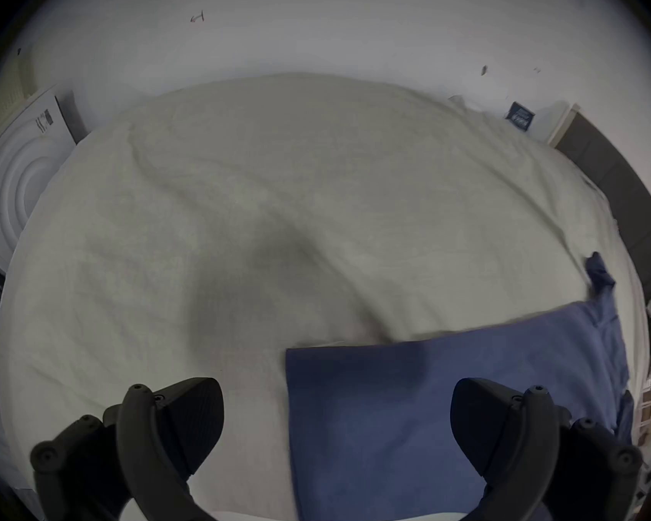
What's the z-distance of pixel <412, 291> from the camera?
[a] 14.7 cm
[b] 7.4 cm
[a] 14.7 cm
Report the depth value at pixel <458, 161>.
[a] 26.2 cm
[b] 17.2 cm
[a] 26.2 cm
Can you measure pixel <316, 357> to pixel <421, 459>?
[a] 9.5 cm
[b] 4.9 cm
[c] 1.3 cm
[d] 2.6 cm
[a] 9.5 cm
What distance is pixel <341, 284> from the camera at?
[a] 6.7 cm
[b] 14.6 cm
[b] 14.6 cm
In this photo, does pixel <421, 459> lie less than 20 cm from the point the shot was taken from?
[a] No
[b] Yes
[b] Yes
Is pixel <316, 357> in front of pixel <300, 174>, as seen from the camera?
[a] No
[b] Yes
[b] Yes
